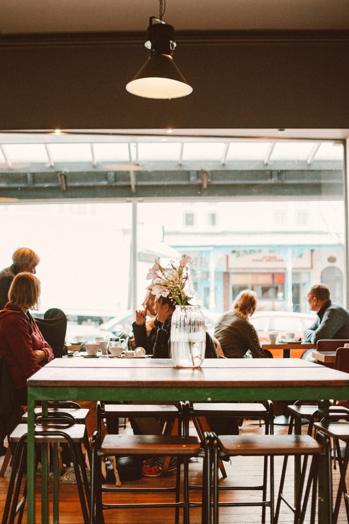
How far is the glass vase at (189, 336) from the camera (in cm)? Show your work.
Endpoints: (188, 305), (188, 367)
Actual size ≈ 28.8 cm
Size in pixels = 367 − 305 = 62 px
Focal length ≈ 500 px
Depth = focal length × actual size ÷ size in pixels = 500 × 28.8 ÷ 62 = 232.3 cm
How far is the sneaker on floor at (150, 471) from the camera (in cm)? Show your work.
Endpoints: (141, 471), (162, 470)
Actual size ≈ 14.5 cm
Size in pixels = √((162 − 141)² + (471 − 470)²) = 21 px
Depth = focal length × actual size ÷ size in pixels = 500 × 14.5 ÷ 21 = 345.2 cm
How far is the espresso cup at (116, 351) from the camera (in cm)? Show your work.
Endpoints: (109, 348), (123, 348)
Actual size ≈ 10.9 cm
Size in pixels = 123 − 109 = 14 px
Depth = focal length × actual size ÷ size in pixels = 500 × 10.9 ÷ 14 = 389.3 cm
